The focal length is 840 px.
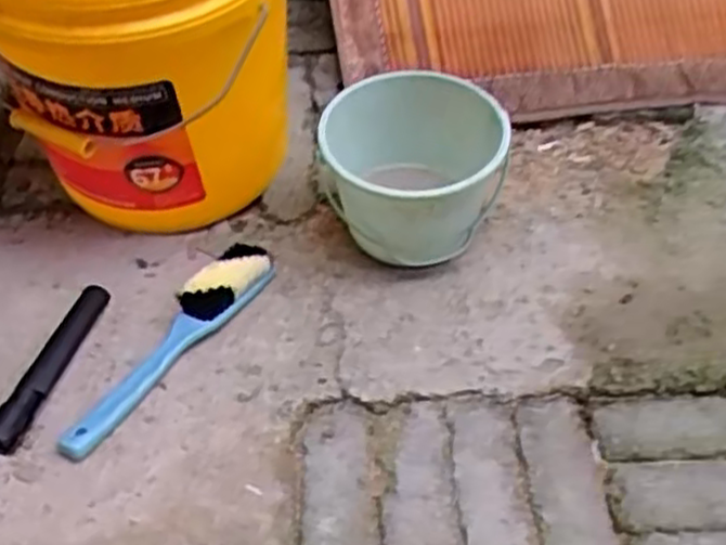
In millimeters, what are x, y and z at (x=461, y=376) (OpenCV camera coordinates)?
(76, 81, 652)

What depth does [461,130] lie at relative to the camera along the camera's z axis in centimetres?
77.3

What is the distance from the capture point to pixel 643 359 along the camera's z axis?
2.177 ft

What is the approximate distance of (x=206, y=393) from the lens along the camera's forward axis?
2.132ft

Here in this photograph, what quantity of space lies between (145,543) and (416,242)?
1.024 feet

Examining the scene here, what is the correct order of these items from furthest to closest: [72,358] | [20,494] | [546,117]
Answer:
[546,117], [72,358], [20,494]

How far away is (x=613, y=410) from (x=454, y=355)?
0.128m

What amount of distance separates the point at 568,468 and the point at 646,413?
0.083 metres

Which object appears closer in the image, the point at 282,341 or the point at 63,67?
the point at 63,67

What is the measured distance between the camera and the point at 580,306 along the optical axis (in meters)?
0.707

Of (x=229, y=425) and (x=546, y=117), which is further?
(x=546, y=117)

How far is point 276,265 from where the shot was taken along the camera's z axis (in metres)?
0.740

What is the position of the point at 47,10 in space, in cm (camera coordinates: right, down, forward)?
(-21.2, -17.6, 56.7)

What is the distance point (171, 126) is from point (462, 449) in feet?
1.092

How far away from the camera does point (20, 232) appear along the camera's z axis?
2.604 ft

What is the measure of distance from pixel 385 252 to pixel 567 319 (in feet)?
0.532

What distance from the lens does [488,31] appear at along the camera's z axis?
3.227 feet

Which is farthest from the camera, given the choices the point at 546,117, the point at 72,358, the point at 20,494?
the point at 546,117

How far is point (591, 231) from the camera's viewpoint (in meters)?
0.784

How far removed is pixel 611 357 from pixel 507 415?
0.341 ft

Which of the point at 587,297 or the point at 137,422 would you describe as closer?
the point at 137,422

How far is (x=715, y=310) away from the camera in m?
0.700

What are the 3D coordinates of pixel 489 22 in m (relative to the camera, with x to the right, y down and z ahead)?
(0.144, -0.286, 0.957)
